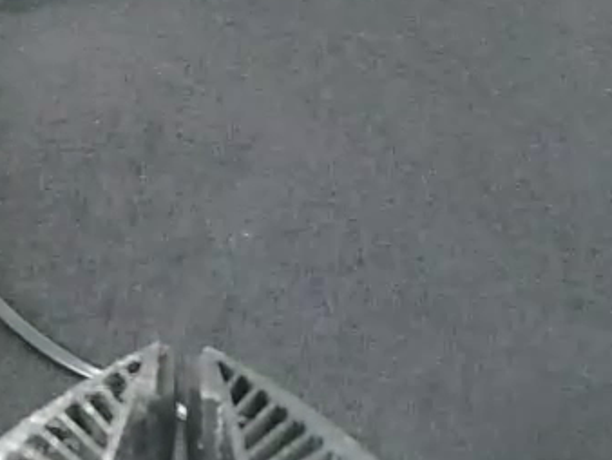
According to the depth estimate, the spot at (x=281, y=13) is 30.6cm from the camera.
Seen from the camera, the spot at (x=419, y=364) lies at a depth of 24.5cm.
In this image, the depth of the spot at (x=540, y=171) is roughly 27.7cm.
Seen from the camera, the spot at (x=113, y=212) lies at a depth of 26.5cm.
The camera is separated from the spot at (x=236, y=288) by 25.4cm.
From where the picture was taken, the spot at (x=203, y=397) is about 12.1cm away.
